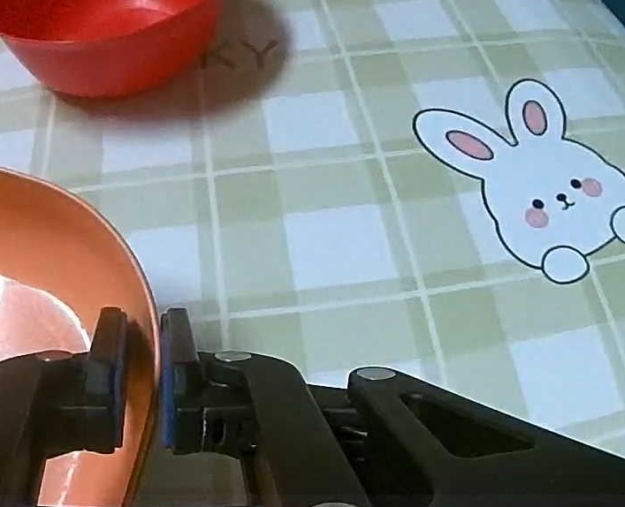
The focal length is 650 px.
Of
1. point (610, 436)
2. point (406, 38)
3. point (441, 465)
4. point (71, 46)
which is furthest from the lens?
point (406, 38)

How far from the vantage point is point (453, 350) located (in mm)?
212

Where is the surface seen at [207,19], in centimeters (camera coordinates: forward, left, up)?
(24.8, 3.9, 9.2)

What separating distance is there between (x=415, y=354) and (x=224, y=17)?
19.3 cm

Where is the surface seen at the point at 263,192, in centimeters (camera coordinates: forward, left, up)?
(24.6, 1.8, 2.2)

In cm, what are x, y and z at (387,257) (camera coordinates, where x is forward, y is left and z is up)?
(23.1, -2.6, -0.2)

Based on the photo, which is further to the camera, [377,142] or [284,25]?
[284,25]

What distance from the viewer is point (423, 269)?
9.02 inches

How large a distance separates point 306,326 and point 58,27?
193 millimetres

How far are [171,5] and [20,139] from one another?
0.330 feet

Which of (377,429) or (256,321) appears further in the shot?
(256,321)

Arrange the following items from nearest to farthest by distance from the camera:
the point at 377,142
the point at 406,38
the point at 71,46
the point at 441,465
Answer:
the point at 441,465 → the point at 71,46 → the point at 377,142 → the point at 406,38

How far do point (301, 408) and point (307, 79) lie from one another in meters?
0.22

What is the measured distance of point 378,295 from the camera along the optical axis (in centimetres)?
22.3

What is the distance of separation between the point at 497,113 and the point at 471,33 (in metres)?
0.06

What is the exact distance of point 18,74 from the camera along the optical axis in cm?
28.4

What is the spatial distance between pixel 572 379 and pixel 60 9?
0.906 feet

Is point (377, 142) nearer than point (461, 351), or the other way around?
point (461, 351)

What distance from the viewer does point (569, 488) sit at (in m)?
0.07

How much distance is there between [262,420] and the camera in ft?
0.27

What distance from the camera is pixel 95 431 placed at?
93 mm

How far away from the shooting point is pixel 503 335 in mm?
215

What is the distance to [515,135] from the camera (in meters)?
0.27
